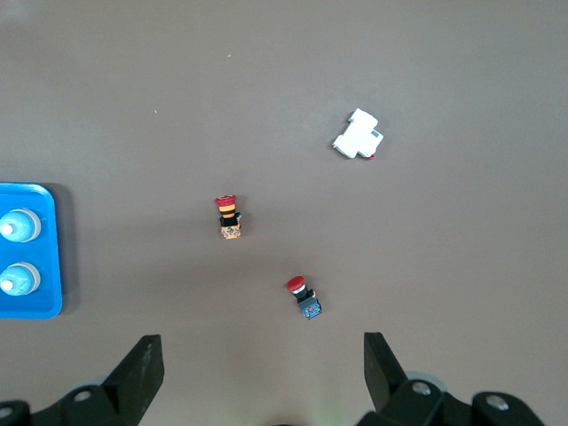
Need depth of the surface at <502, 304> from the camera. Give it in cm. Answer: 67.4 cm.
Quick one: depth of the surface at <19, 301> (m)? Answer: 0.684 m.
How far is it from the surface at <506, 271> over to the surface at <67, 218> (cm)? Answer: 85.9 cm.
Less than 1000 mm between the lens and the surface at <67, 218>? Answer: Yes.
